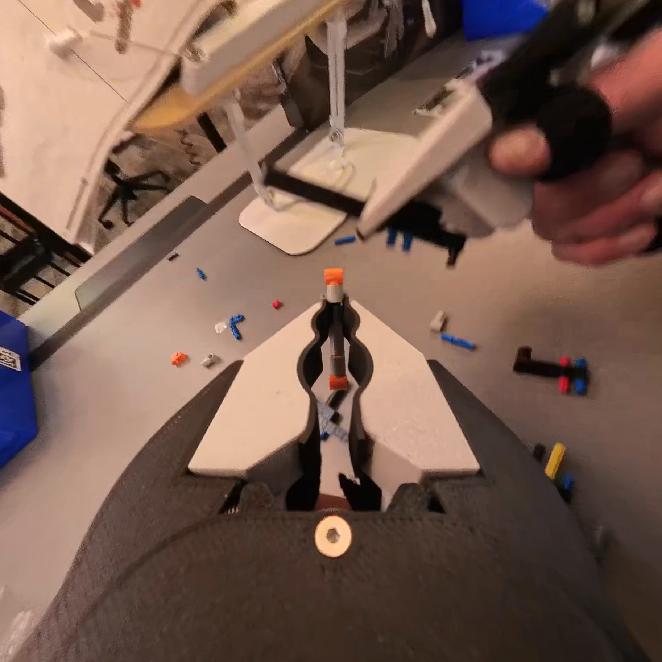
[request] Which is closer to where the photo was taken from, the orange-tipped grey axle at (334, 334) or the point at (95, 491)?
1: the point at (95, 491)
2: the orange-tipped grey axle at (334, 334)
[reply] 2
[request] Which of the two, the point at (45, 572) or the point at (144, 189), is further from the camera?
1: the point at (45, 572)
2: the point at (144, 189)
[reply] 2
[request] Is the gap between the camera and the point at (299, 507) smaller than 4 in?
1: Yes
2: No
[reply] 2
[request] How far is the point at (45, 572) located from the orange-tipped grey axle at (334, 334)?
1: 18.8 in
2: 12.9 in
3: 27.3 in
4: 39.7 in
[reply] 2
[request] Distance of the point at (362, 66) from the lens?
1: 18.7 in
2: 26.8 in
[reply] 1
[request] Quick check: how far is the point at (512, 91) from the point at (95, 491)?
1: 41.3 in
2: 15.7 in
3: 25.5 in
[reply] 2
